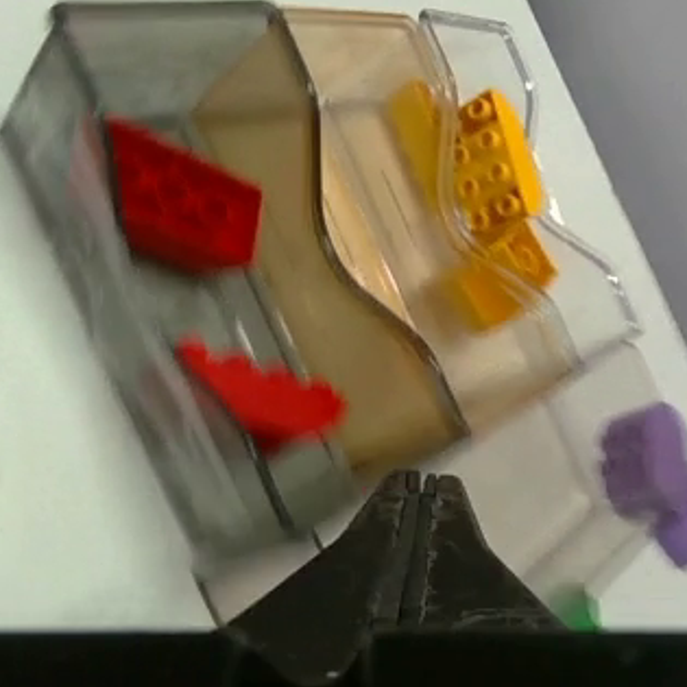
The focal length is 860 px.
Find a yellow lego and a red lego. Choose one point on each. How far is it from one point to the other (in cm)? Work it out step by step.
Yellow lego: pixel (483, 282), depth ≈ 37.6 cm
Red lego: pixel (188, 214), depth ≈ 28.7 cm
Gap in the image plane ≈ 10.2 cm
Depth gap = 37.6 - 28.7 = 8.9 cm
Total distance = √(gap in the image plane² + depth gap²) = √(10.2² + 8.9²) = 13.5 cm
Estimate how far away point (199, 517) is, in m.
0.272
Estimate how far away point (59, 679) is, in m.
0.033
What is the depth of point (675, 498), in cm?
45.8
